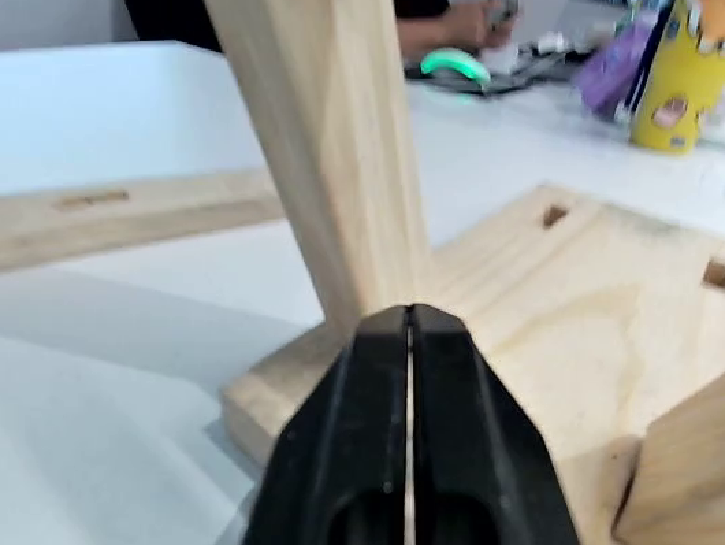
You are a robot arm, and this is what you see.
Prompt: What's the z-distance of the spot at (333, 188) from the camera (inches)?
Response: 3.8 inches

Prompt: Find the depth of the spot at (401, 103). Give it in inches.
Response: 4.4 inches

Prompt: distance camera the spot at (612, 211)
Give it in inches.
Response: 9.1 inches

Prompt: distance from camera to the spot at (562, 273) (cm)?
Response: 17.8 centimeters

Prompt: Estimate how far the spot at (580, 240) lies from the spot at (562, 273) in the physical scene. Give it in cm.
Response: 3.6 centimeters

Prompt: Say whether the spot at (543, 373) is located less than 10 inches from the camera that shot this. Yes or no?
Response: yes

